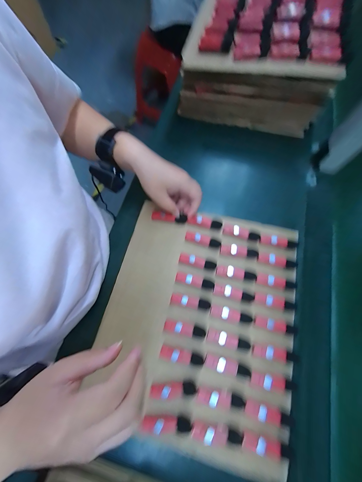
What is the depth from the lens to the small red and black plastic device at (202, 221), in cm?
35.7
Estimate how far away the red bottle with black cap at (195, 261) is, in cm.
32.7
